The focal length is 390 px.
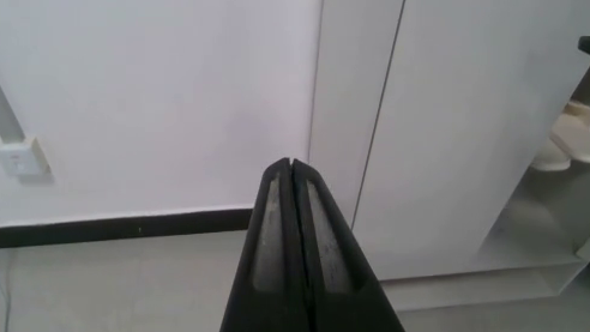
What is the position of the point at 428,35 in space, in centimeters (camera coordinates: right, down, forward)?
(12.5, -12.3, 38.7)

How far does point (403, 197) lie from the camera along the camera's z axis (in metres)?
0.539

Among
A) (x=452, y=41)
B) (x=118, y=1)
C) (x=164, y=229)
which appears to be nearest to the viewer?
(x=452, y=41)

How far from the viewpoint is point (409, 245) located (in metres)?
0.622

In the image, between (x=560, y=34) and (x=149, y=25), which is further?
(x=149, y=25)

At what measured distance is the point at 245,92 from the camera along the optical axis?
26.43 inches

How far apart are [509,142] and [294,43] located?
0.341 meters

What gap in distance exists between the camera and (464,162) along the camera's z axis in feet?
1.706

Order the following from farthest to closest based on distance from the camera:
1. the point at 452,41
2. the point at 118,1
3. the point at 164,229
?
the point at 164,229 > the point at 118,1 > the point at 452,41

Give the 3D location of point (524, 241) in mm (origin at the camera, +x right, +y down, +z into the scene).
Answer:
(436, 146, 773)

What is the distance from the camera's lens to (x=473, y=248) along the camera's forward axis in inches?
26.35

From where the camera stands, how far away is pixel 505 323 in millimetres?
796

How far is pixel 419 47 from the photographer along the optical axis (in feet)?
1.290

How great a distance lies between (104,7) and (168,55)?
110mm

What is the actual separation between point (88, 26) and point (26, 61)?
4.55 inches

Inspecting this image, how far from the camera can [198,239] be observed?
2.758 feet

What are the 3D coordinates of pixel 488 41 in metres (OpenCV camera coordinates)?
(0.190, -0.123, 0.409)

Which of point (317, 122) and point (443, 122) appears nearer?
point (443, 122)

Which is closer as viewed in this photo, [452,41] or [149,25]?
[452,41]

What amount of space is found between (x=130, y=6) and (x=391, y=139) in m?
0.415

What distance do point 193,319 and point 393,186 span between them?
465 millimetres

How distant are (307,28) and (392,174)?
0.279 m

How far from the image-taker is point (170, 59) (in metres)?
0.613
